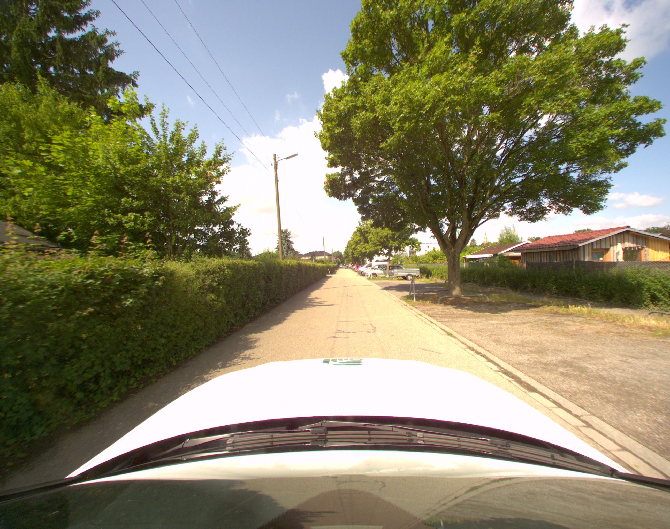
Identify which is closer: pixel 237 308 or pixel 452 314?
pixel 237 308

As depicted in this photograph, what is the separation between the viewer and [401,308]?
28.0 ft

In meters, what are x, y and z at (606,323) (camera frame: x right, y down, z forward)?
(6.27, 1.41, 5.90)

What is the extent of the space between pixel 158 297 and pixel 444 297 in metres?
9.72

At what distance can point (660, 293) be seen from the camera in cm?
732

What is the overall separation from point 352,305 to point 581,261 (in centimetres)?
985

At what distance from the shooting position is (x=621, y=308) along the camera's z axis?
7.93 meters

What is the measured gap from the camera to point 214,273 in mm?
5447

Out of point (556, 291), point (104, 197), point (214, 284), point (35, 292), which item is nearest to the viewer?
point (35, 292)

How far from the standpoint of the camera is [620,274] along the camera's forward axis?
854 cm

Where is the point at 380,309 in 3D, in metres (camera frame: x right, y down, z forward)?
(1.36, 1.55, 8.40)

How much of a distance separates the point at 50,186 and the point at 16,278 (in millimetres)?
5757

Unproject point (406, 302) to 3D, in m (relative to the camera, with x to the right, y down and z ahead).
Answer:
(2.60, 1.50, 9.79)

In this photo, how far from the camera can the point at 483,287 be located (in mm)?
14952

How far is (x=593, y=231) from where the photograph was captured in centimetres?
1368

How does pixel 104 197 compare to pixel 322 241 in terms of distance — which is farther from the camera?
pixel 322 241

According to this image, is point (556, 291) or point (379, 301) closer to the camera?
point (379, 301)

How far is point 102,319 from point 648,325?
31.9 feet

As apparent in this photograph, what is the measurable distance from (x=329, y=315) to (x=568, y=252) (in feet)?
45.3

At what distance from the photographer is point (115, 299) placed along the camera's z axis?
314 cm

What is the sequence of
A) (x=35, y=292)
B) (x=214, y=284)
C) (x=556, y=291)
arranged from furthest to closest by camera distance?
(x=556, y=291), (x=214, y=284), (x=35, y=292)

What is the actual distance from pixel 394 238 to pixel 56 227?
2439 cm

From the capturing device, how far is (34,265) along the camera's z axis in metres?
2.53
